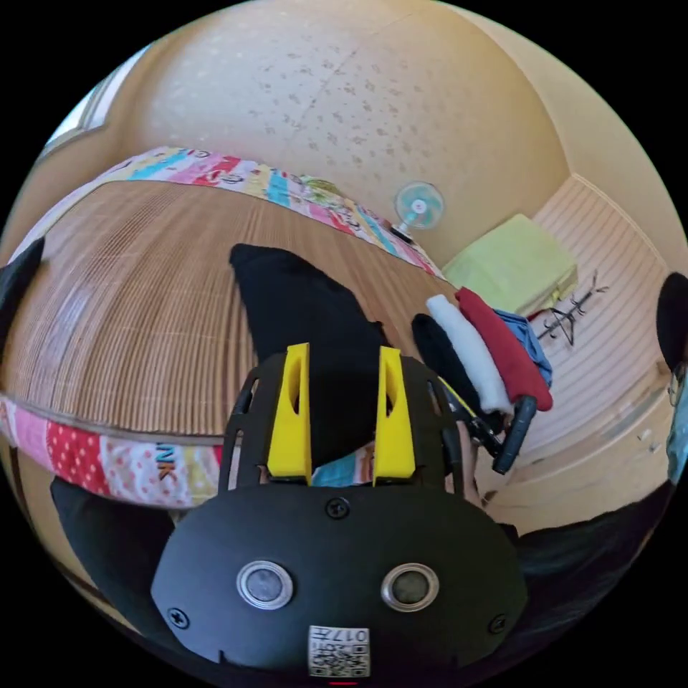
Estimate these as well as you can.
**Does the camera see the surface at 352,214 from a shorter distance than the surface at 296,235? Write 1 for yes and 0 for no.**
0

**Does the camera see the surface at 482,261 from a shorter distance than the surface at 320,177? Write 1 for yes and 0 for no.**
0

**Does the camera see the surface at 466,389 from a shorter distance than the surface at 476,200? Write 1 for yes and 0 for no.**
1

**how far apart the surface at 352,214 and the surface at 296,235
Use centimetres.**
Around 75.1 centimetres.

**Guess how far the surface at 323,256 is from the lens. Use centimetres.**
Around 56.5 centimetres.

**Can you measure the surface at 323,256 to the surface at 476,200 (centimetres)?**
Around 199.5 centimetres.

